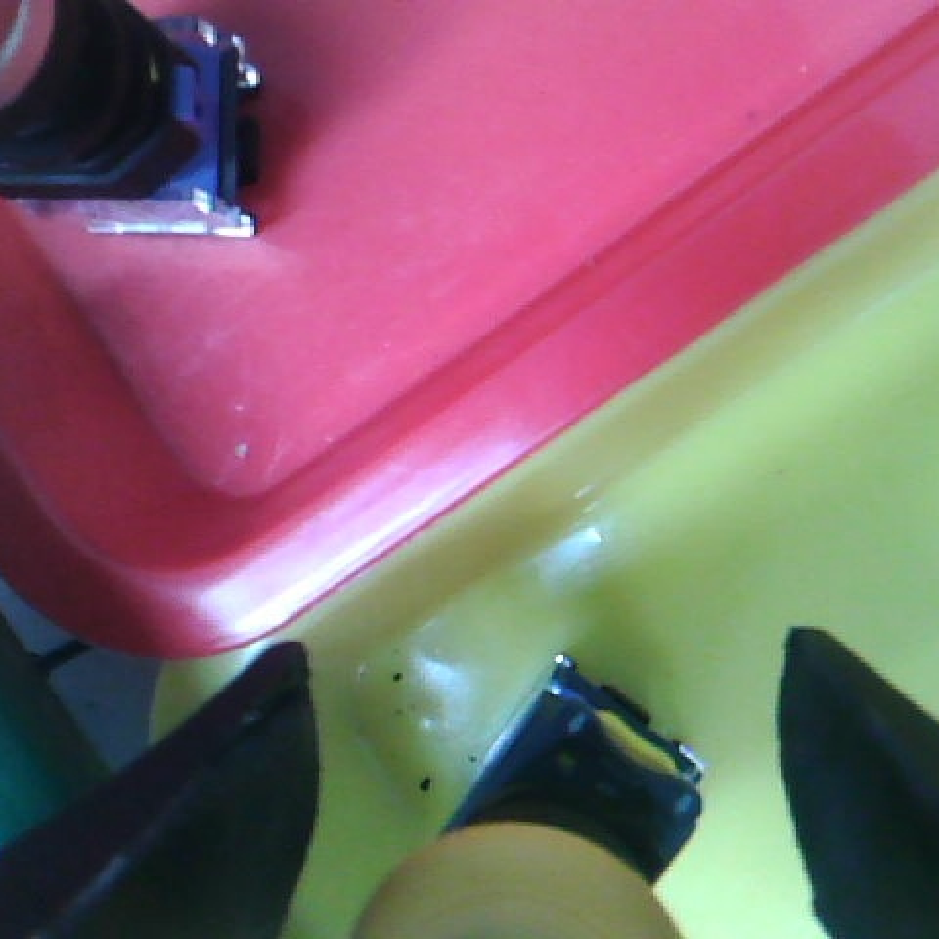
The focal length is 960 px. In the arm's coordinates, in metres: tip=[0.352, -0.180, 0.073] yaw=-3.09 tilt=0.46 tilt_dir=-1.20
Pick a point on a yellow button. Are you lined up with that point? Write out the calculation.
Yellow button: at (538, 871)
Going straight down, the gripper lands at: (600, 650)
Error right in the picture: about -0.001 m
Error up in the picture: about -0.013 m
Picture right, in the arm's axes = (cos(yaw), sin(yaw)) = (cos(-3.09), sin(-3.09)) = (-0.999, -0.052)
Picture up, in the arm's axes = (-sin(yaw), cos(yaw)) = (0.052, -0.999)
Move = error right * picture right + error up * picture up = -0.001 * (-0.999, -0.052) + (-0.013) * (0.052, -0.999) = (0.000, 0.013) m
Goal = tip + move = (0.352, -0.180) + (0.000, 0.013) = (0.352, -0.167) m
Distance to move = sqrt(0.000^2 + 0.013^2) = 0.013 m
Lined up (within 0.02 m)? 0.013 < 0.02, so yes
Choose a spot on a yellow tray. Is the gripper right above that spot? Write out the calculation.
Yellow tray: at (900, 431)
Going straight down, the gripper lands at: (600, 650)
Error right in the picture: about 0.052 m
Error up in the picture: about 0.036 m
Picture right, in the arm's axes = (cos(yaw), sin(yaw)) = (cos(-3.09), sin(-3.09)) = (-0.999, -0.052)
Picture up, in the arm's axes = (-sin(yaw), cos(yaw)) = (0.052, -0.999)
Move = error right * picture right + error up * picture up = 0.052 * (-0.999, -0.052) + 0.036 * (0.052, -0.999) = (-0.050, -0.039) m
Goal = tip + move = (0.352, -0.180) + (-0.050, -0.039) = (0.302, -0.219) m
Distance to move = sqrt((-0.050)^2 + (-0.039)^2) = 0.063 m
Lined up (within 0.02 m)? 0.063 >= 0.02, so no
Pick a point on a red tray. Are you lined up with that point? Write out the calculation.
Red tray: at (509, 235)
Going straight down, the gripper lands at: (600, 650)
Error right in the picture: about -0.014 m
Error up in the picture: about 0.074 m
Picture right, in the arm's axes = (cos(yaw), sin(yaw)) = (cos(-3.09), sin(-3.09)) = (-0.999, -0.052)
Picture up, in the arm's axes = (-sin(yaw), cos(yaw)) = (0.052, -0.999)
Move = error right * picture right + error up * picture up = -0.014 * (-0.999, -0.052) + 0.074 * (0.052, -0.999) = (0.018, -0.073) m
Goal = tip + move = (0.352, -0.180) + (0.018, -0.073) = (0.370, -0.253) m
Distance to move = sqrt(0.018^2 + (-0.073)^2) = 0.075 m
Lined up (within 0.02 m)? 0.075 >= 0.02, so no
